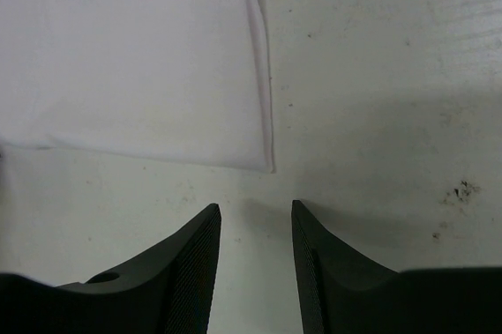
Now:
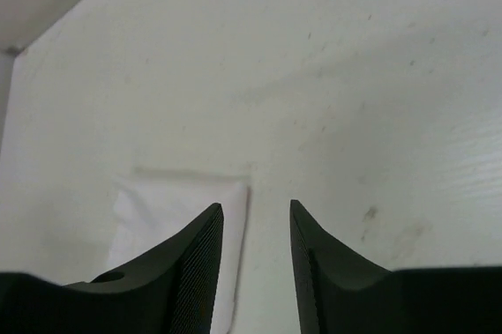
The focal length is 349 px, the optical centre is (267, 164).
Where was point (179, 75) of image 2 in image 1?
out of view
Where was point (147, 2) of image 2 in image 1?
out of view
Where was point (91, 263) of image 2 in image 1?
[32, 186]
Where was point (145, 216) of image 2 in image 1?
[76, 134]
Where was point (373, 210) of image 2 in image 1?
[469, 187]
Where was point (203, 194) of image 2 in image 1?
[147, 111]
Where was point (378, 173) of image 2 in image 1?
[494, 108]
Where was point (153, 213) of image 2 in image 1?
[86, 132]
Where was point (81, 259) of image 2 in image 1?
[21, 179]
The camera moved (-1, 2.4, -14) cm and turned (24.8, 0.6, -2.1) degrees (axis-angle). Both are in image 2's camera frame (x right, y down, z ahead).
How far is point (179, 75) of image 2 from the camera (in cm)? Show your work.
Match in image 1: out of view, so can't triangulate
Depth by eye ≈ 39.0 cm
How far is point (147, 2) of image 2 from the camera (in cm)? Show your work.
Match in image 1: out of view, so can't triangulate
Depth by eye ≈ 46.0 cm
